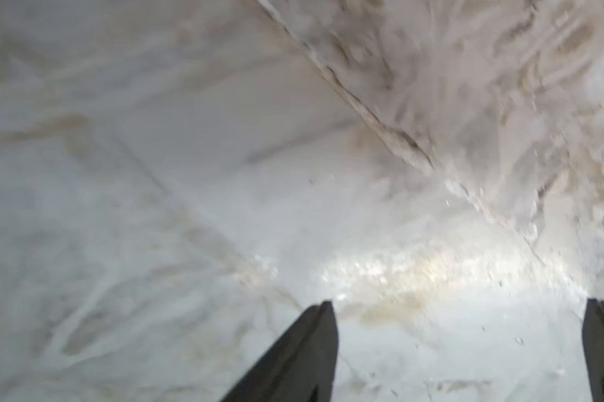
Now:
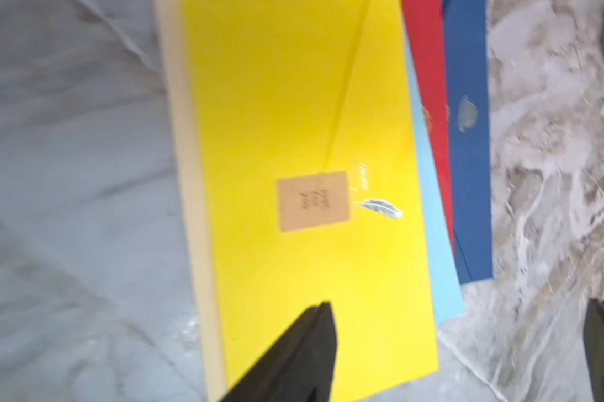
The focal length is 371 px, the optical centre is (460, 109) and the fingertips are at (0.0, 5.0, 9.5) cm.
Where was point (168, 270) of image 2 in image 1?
[311, 237]
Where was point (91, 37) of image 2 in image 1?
out of view
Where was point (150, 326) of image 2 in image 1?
[299, 293]
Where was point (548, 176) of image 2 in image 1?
out of view
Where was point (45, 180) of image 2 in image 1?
[201, 146]
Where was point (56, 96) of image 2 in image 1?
[202, 59]
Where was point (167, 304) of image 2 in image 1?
[313, 272]
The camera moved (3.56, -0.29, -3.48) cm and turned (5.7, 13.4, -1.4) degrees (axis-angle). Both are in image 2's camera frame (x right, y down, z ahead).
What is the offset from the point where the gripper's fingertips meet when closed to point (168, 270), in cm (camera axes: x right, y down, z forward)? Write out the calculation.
Match in image 1: (311, 237)
Lens distortion: small, but non-square pixels can throw off triangulation
Estimated depth ≈ 17.9 cm
Right of the camera ≈ -14.1 cm
Down from the camera ≈ 7.3 cm
Offset = (right, down, depth) - fingertips = (-14.1, 7.3, 17.9) - (0.0, 5.0, 9.5) = (-14.1, 2.3, 8.4) cm
Would the fingertips close on that exact spot? no
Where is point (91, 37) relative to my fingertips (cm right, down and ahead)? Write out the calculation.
Match in image 1: out of view, so can't triangulate
Estimated depth ≈ 16.8 cm
Right of the camera ≈ -16.7 cm
Down from the camera ≈ -3.1 cm
Offset = (right, down, depth) - fingertips = (-16.7, -3.1, 16.8) - (0.0, 5.0, 9.5) = (-16.7, -8.1, 7.3) cm
Would the fingertips close on that exact spot? no
